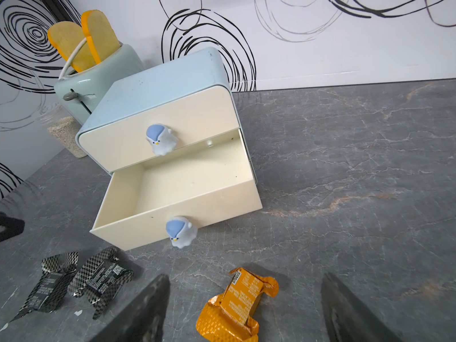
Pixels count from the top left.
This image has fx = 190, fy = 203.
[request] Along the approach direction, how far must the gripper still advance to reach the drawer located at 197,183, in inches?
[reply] 6.4
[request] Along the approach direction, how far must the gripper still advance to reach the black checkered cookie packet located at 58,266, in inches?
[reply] 5.2
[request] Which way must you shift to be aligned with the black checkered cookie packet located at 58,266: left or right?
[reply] left
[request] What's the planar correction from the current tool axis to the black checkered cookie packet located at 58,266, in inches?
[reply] left 11.2 / down 6.4
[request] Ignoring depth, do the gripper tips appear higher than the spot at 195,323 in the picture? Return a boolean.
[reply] True
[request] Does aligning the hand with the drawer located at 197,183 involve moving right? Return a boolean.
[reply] False
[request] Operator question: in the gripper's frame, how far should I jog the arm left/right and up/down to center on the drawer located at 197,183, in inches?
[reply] left 2.7 / down 1.7
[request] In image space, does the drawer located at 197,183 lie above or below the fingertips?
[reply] Above
